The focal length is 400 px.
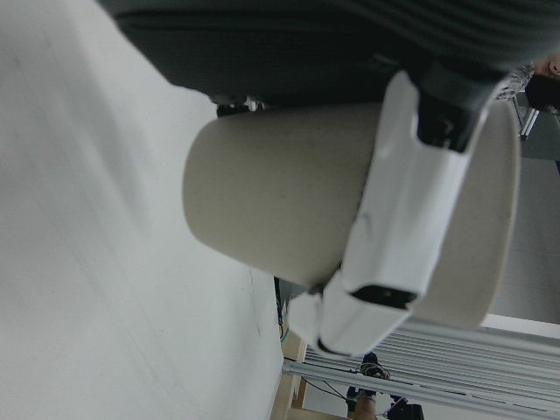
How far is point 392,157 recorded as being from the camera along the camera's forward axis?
0.078 metres

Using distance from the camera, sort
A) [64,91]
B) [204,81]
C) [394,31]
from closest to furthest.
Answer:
[394,31] → [204,81] → [64,91]

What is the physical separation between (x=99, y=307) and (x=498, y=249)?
0.289 m

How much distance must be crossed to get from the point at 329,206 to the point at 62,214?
0.696 feet

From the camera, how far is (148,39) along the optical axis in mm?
81

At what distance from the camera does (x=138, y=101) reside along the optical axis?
0.319 m

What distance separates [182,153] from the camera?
1.331 feet

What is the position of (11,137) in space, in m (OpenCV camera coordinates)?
(-0.141, -0.037, 0.211)

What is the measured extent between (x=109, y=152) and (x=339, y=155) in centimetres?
23.5

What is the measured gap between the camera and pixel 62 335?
0.885ft

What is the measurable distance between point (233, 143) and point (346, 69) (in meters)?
0.049

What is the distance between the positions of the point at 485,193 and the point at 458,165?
0.024 meters

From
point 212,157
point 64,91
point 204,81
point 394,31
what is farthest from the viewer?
point 64,91

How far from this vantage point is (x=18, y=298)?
23.0cm

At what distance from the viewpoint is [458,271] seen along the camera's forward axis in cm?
9.7

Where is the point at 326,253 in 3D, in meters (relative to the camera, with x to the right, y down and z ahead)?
(0.012, 0.012, 0.108)

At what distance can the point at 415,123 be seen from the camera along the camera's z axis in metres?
0.074

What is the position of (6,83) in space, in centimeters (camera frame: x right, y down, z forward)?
(-13.9, -6.3, 20.3)

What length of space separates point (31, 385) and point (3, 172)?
5.28 inches

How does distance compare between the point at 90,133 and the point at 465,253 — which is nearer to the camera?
the point at 465,253

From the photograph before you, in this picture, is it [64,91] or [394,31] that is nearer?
[394,31]

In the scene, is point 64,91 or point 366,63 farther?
point 64,91

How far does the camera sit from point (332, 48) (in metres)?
0.076
